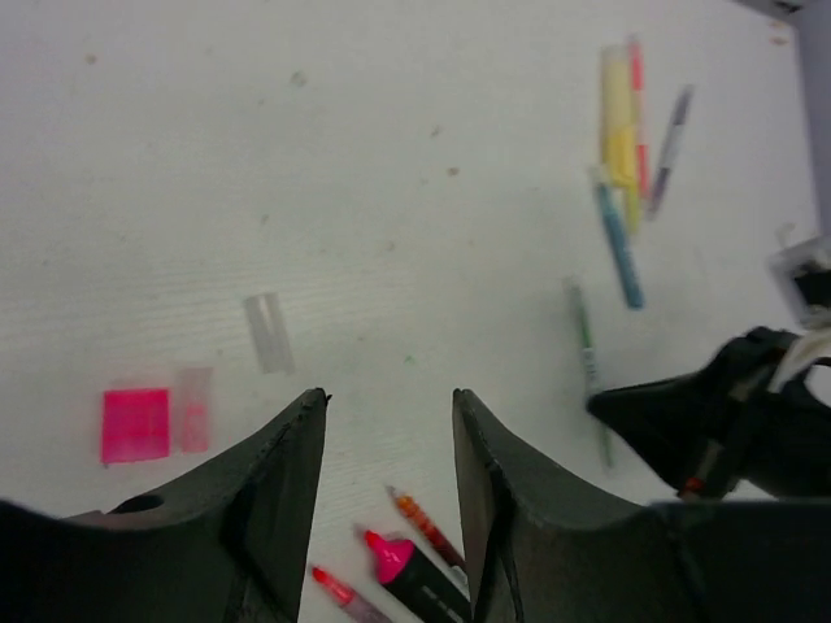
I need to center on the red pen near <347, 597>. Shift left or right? left
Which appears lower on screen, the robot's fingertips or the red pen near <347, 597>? the red pen near <347, 597>
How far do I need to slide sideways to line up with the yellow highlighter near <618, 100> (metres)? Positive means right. 0.173
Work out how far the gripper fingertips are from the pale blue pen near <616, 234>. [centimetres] 31.0
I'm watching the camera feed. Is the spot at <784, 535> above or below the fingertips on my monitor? below
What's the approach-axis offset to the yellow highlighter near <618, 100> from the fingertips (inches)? 13.0
